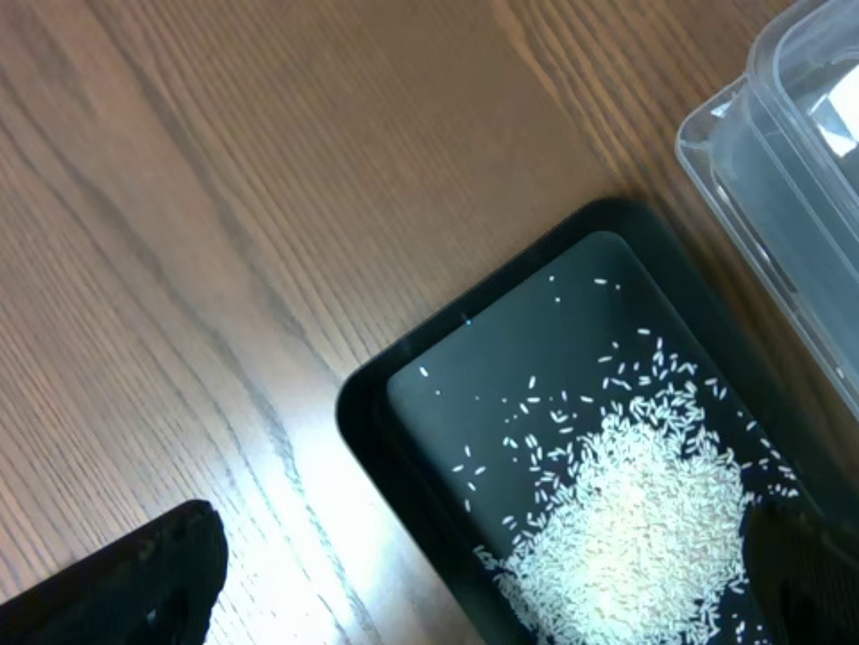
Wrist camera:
Q: How far must the end effector move forward until its tips are level with the black tray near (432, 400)? Give it in centimeters. No need to be exact. Say it as you would aloud.
A: twenty centimetres
Q: do i go right to grab the black tray?
A: no
